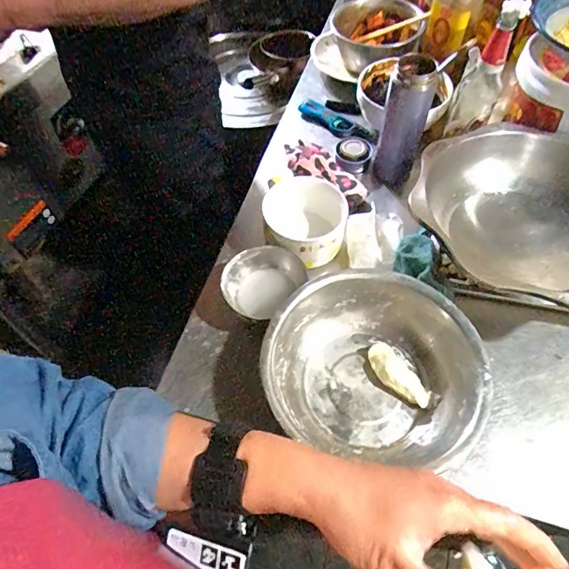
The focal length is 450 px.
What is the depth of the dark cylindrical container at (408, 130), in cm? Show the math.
Endpoints: (422, 54), (382, 184)
Physical size ≈ 23.3 cm
Apparent size = √((422 − 382)² + (184 − 54)²) = 136 px
Depth = focal length × physical size ÷ apparent size = 450 × 23.3 ÷ 136 = 77.1 cm
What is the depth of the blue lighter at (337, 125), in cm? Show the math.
Endpoints: (299, 104), (374, 144)
Physical size ≈ 17.4 cm
Apparent size = √((374 − 299)² + (144 − 104)²) = 85 px
Depth = focal length × physical size ÷ apparent size = 450 × 17.4 ÷ 85 = 92.1 cm
